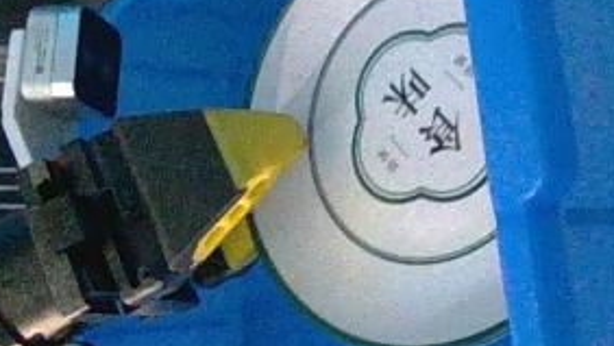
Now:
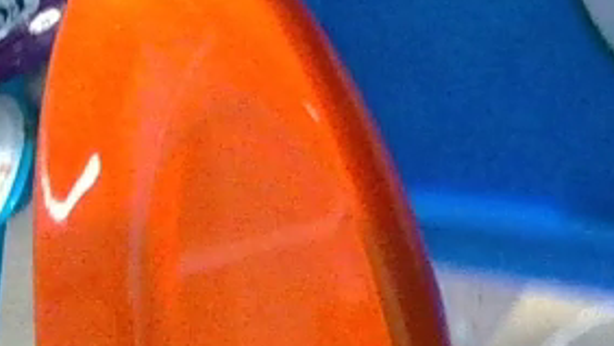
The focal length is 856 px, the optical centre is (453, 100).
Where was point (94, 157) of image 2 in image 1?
out of view
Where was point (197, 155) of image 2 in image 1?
out of view
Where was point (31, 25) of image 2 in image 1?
hidden
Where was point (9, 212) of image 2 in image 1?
out of view
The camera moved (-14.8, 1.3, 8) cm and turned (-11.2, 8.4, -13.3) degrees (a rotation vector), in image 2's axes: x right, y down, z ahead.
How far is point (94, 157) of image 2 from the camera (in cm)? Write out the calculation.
Same point in image 1: out of view, so can't triangulate
Depth ≈ 17.6 cm
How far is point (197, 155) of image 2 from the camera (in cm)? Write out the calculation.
Same point in image 1: out of view, so can't triangulate
Depth ≈ 16.2 cm
